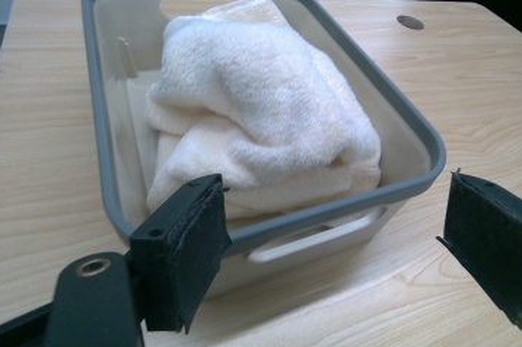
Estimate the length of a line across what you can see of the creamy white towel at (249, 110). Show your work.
Actual size ≈ 15.4 cm
Edge pixels: (147, 110), (363, 110)
Apparent size = 363 - 147 = 216 px
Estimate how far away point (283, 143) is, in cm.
17.3
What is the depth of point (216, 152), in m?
0.186
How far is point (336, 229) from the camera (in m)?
0.191
